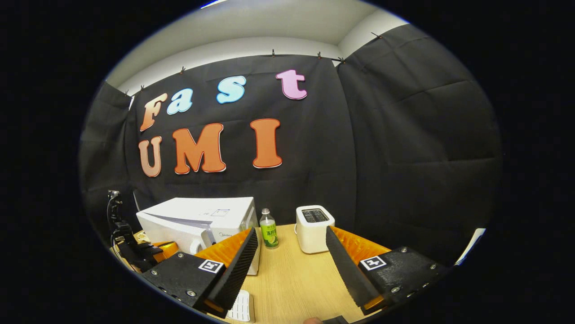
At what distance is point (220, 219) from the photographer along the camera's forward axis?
0.34 metres

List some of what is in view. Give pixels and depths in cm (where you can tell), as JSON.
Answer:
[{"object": "microwave", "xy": [202, 218], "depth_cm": 33.1}, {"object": "green-labelled bottle", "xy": [268, 230], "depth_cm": 49.4}, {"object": "white toaster", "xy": [314, 227], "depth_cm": 42.5}, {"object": "table", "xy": [296, 279]}]

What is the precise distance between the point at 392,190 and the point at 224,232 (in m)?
0.78

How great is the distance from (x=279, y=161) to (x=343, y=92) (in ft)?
2.36

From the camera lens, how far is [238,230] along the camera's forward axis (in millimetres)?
298

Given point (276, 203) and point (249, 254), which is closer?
point (249, 254)

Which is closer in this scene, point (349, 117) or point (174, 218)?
point (174, 218)

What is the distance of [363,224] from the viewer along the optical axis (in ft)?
2.52

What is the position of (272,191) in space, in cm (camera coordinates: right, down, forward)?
(-9.3, 16.6, 79.0)

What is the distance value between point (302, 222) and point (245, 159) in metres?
0.49

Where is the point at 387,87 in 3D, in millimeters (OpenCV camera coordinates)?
(563, -510, 558)

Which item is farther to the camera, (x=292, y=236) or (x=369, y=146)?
(x=369, y=146)

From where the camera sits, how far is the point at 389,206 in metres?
0.61

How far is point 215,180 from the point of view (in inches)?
29.37

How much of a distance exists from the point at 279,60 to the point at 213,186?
108.2 centimetres

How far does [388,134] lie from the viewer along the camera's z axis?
62.3 centimetres

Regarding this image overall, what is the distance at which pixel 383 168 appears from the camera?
0.67 m

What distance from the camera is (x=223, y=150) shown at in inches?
29.40
